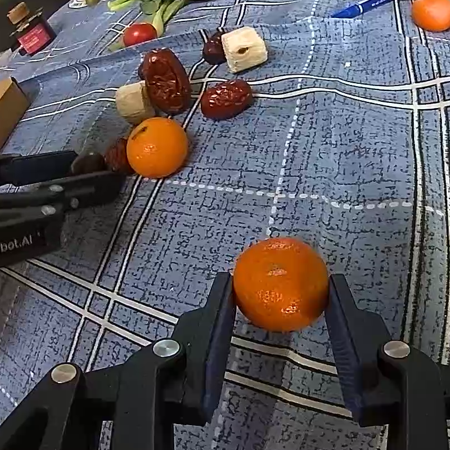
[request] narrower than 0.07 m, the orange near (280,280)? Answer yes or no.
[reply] Yes.
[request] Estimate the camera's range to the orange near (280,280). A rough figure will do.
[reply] 0.10 m.
